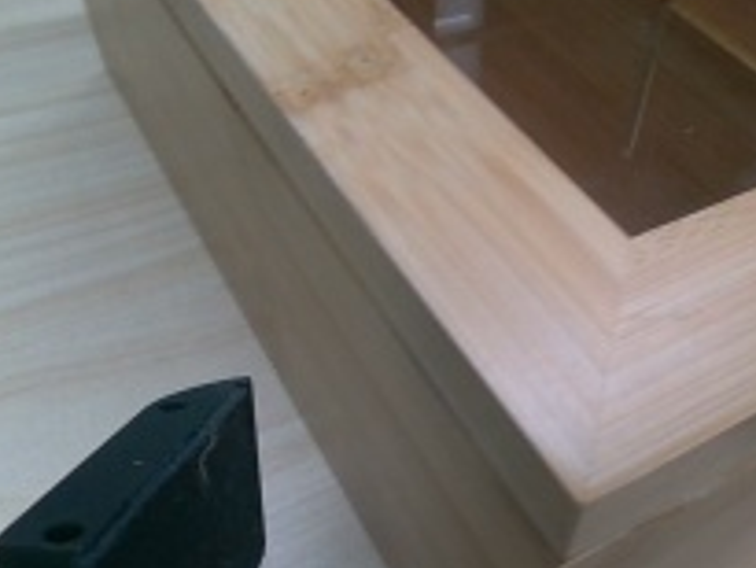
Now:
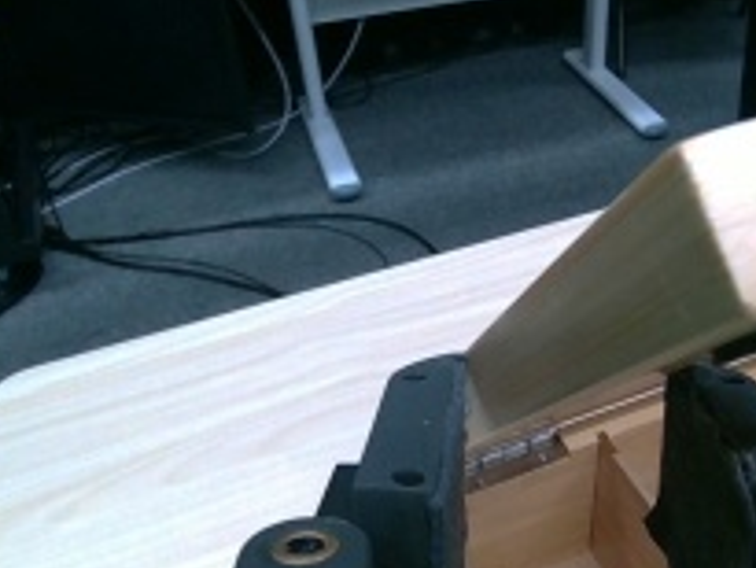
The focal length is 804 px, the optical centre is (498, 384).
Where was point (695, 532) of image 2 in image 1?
on the gripper
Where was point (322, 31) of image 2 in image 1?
out of view
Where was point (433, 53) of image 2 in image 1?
out of view
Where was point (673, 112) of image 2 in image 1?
out of view
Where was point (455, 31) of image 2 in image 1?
out of view
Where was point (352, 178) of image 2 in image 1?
out of view
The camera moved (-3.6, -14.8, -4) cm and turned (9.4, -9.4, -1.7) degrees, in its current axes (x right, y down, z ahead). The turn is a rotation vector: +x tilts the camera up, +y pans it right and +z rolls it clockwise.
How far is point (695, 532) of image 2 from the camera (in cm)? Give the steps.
Same point in image 1: it moves with the camera, so can't triangulate
Depth by eye ≈ 9.2 cm
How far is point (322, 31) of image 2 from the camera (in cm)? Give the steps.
Same point in image 1: out of view, so can't triangulate
Depth by eye ≈ 209.2 cm
